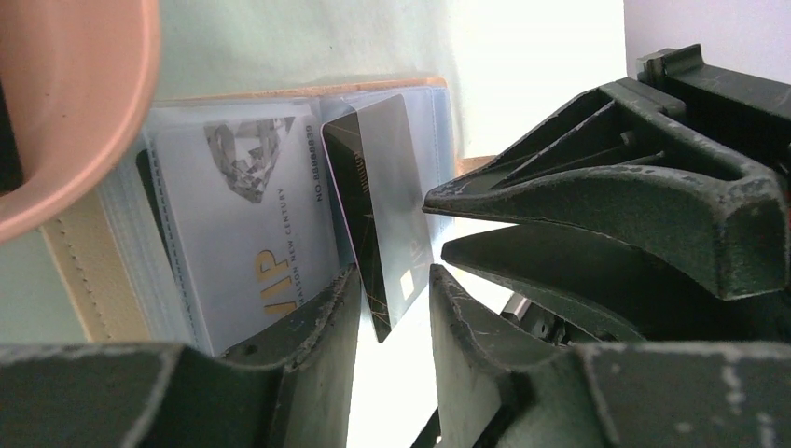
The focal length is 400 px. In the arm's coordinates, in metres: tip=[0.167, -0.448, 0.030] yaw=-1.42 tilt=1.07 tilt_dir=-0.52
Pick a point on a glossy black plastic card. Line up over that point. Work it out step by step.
Glossy black plastic card: pixel (378, 215)
Where the gripper would land: (371, 268)
Gap right in the image ≈ 0.003 m
Gap up in the image ≈ 0.021 m
Image right, in the arm's axes = (cos(yaw), sin(yaw)) = (cos(-1.42), sin(-1.42)) = (0.150, -0.989)
Image up, in the arm's axes = (-sin(yaw), cos(yaw)) = (0.989, 0.150)
Move = gap right × image right + gap up × image up = 0.003 × (0.150, -0.989) + 0.021 × (0.989, 0.150) = (0.021, 0.000) m
Goal = tip + move = (0.167, -0.448) + (0.021, 0.000) = (0.188, -0.448) m
Distance to move = √(0.021² + 0.000²) = 0.021 m
Already lined up (within 0.02 m)? 0.021 ≥ 0.02, so no
